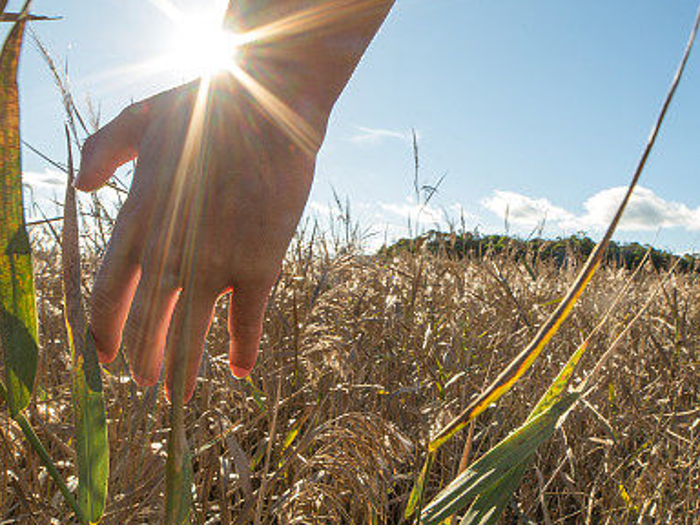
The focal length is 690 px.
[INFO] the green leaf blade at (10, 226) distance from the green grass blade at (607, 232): 0.30 meters
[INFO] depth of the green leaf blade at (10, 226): 0.35 meters
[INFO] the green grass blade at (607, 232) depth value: 0.34 meters
